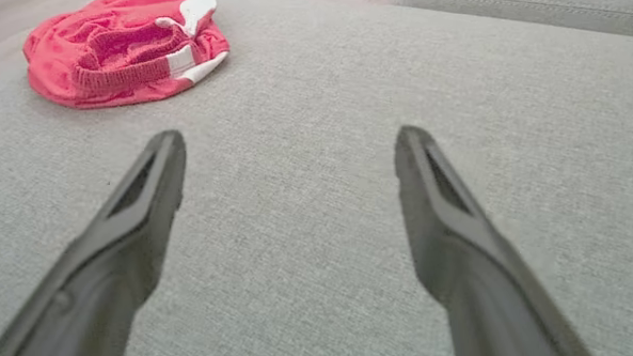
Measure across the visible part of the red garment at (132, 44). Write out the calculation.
Physical span ≈ 15.5 cm
Edges: (28, 74), (212, 22)
Span in the image = √((212 - 28)² + (74 - 22)²) = 191 px
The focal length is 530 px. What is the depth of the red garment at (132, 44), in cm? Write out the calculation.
Distance from the camera = focal length · physical span / span in the image = 530 · 15.5 / 191 = 43.0 cm
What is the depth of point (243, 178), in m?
0.310
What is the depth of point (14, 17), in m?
1.741
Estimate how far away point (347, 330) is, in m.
0.226
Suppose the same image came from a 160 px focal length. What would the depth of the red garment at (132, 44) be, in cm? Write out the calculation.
Distance from the camera = focal length · physical span / span in the image = 160 · 15.5 / 191 = 13.0 cm
